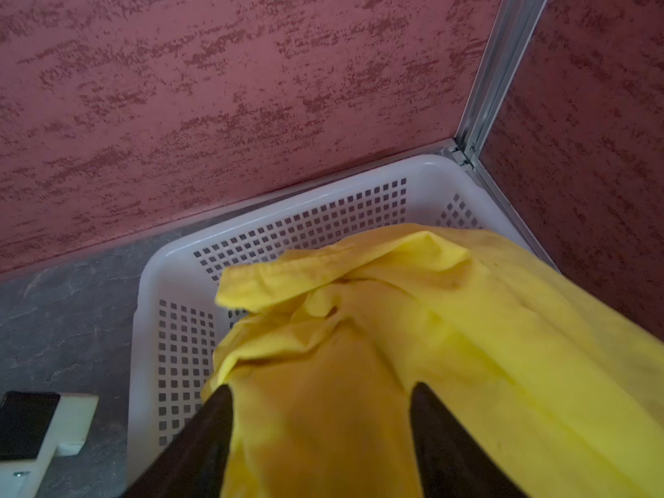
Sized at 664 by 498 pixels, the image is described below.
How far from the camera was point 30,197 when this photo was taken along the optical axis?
346mm

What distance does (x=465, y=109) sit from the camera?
0.44 meters

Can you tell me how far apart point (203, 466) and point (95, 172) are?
41.3 cm

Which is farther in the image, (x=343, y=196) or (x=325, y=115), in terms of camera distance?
(x=325, y=115)

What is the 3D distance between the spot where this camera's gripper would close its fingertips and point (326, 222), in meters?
0.24

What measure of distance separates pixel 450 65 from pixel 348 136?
0.16m

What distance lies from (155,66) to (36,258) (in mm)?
407

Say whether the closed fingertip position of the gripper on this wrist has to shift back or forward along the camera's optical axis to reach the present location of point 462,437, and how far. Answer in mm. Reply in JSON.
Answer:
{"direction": "back", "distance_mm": 23}

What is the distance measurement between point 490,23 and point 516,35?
0.110 feet

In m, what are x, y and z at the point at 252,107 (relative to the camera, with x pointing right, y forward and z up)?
(-0.099, 0.336, 0.164)

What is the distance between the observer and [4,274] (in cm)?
41.9

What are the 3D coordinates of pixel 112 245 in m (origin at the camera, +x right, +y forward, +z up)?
(-0.349, 0.425, 0.005)

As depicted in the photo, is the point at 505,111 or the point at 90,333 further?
the point at 505,111

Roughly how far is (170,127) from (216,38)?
11.4 centimetres

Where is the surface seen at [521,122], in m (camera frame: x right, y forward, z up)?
(0.256, 0.388, 0.161)

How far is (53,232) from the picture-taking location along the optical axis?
40.6cm

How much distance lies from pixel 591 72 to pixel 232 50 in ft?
1.20

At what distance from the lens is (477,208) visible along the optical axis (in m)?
0.28

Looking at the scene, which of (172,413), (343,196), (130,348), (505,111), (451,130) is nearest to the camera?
(172,413)

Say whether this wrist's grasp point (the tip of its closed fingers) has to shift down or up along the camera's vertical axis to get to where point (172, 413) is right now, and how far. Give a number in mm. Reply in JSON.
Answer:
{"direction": "down", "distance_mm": 88}

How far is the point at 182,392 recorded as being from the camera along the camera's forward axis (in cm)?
26.0

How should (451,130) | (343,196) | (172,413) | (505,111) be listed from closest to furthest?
(172,413), (343,196), (505,111), (451,130)

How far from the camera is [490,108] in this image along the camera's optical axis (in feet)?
1.35

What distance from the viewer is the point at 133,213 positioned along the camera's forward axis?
418 millimetres

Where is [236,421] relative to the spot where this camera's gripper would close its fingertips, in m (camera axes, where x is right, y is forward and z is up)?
(-0.039, 0.034, -0.027)

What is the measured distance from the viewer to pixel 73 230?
41.4 centimetres

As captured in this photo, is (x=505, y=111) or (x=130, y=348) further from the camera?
(x=505, y=111)
